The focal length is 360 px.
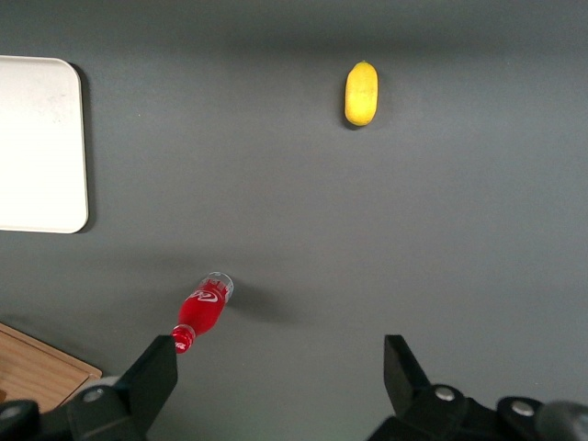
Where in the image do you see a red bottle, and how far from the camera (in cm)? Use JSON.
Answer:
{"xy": [204, 307], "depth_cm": 48.0}

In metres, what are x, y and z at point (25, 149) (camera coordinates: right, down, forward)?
(-0.436, -0.115, 0.560)

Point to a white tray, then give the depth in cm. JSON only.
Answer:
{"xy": [36, 143], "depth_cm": 55.9}

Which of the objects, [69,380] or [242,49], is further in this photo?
[69,380]

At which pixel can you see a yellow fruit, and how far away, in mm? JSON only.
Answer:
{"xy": [361, 93], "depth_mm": 498}

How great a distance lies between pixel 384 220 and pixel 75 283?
0.535 m

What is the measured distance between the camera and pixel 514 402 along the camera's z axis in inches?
3.55

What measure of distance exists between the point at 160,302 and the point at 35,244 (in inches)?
9.00

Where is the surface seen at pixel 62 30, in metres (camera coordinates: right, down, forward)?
(-0.356, -0.287, 0.528)

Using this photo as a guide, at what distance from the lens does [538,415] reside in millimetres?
87

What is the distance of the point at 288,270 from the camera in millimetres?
597

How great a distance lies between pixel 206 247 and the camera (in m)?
0.590

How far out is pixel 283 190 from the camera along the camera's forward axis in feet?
1.880

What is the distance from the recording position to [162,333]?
618 mm

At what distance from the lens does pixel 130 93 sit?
545 millimetres

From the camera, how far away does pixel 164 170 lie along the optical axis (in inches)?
22.32

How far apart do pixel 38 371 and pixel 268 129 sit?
21.28 inches

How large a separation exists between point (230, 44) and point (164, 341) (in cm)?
51.1

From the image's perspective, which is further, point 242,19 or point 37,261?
point 37,261
